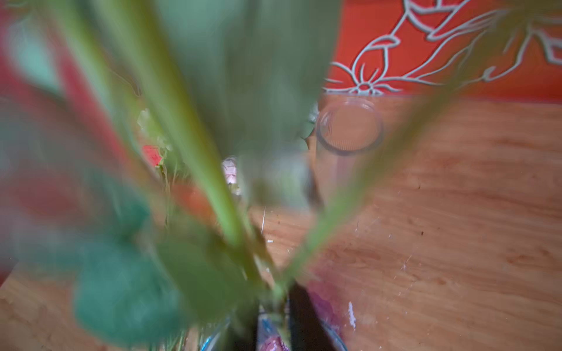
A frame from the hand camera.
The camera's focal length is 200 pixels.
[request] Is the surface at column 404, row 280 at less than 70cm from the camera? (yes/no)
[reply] Yes.
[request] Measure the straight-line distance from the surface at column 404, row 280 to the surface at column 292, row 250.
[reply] 17cm.
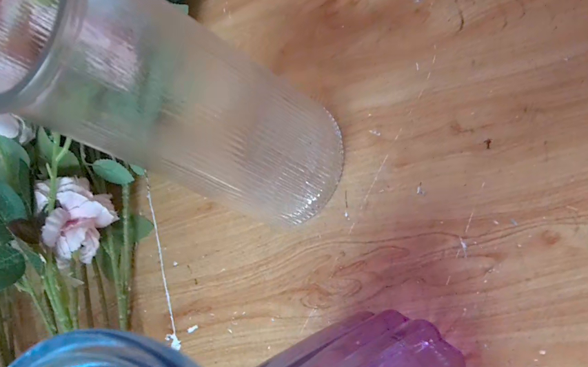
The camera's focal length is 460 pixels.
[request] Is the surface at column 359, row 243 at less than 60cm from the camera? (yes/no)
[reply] Yes.
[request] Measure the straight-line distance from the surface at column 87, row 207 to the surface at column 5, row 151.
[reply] 7cm.
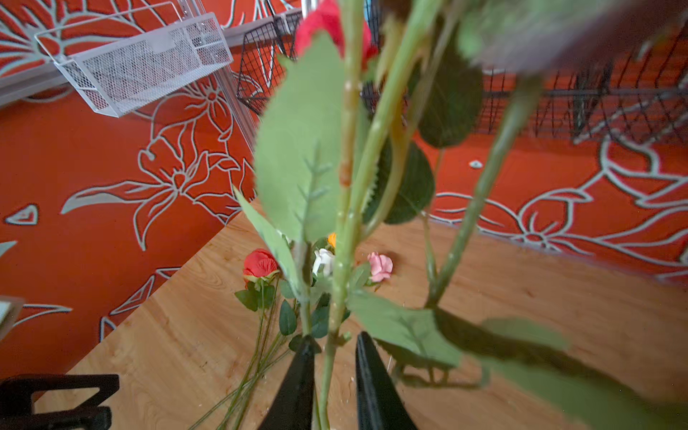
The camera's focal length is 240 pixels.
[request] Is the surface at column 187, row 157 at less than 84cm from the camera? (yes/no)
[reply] Yes.
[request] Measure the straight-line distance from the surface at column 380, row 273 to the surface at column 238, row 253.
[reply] 37cm.
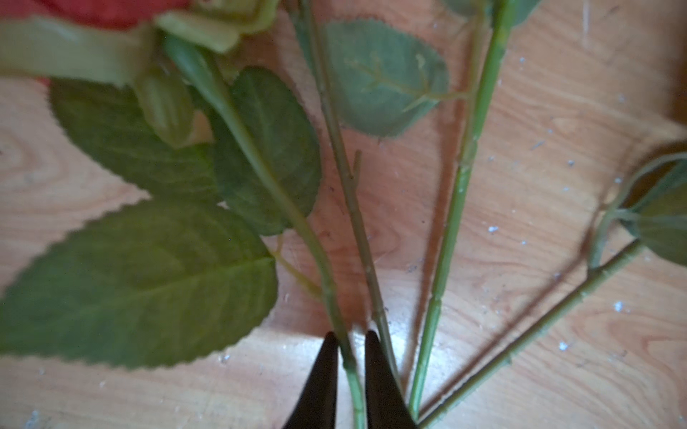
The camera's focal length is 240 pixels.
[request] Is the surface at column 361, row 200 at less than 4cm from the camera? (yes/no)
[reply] No.
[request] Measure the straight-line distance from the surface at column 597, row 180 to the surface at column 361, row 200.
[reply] 9cm.
